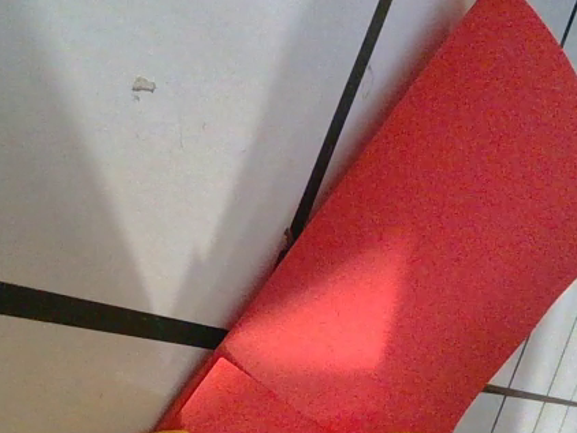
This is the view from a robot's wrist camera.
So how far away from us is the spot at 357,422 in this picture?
11.7 centimeters.
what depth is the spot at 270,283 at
Roughly 9.9 centimeters from the viewpoint.
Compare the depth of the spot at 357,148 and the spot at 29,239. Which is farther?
The spot at 357,148 is the more distant one.
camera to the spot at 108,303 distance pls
About 7.5 centimeters.
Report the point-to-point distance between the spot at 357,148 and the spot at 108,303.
They're about 6.0 centimeters apart.
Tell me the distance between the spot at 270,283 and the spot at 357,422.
I'd say 4.2 centimeters.
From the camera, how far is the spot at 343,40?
I'd estimate 10.1 centimeters.
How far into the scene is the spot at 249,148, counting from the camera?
About 8.9 centimeters.
